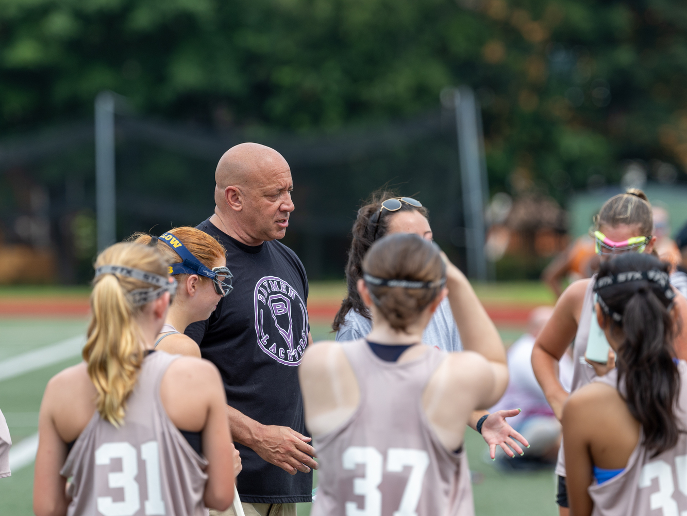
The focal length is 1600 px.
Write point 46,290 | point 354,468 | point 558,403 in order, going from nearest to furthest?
point 354,468, point 558,403, point 46,290

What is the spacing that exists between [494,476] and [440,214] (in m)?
27.8

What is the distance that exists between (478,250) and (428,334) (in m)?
35.6

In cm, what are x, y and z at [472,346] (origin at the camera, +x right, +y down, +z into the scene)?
(38, 26, 474)

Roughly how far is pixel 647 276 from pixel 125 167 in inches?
1580

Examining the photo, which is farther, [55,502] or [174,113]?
[174,113]

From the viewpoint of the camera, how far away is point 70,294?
4583 cm

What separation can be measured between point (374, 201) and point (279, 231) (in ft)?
1.46

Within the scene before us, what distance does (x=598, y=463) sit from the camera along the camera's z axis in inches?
181

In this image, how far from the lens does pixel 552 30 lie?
58.9 metres

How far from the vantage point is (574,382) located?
21.4 feet

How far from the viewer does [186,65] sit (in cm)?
5380

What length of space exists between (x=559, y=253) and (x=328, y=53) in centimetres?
1183

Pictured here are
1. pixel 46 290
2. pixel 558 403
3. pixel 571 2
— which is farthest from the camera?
pixel 571 2

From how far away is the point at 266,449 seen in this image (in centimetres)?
645

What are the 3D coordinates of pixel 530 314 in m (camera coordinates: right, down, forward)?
(3.92, 1.19, 33.69)

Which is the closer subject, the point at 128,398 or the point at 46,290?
the point at 128,398

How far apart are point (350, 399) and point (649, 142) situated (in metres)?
56.7

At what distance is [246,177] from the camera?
282 inches

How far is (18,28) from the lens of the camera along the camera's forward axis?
54168mm

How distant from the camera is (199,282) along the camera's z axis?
6.02 metres

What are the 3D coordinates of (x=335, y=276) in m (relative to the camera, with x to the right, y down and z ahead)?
(-0.21, 0.51, 44.41)

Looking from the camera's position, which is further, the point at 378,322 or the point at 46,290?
the point at 46,290
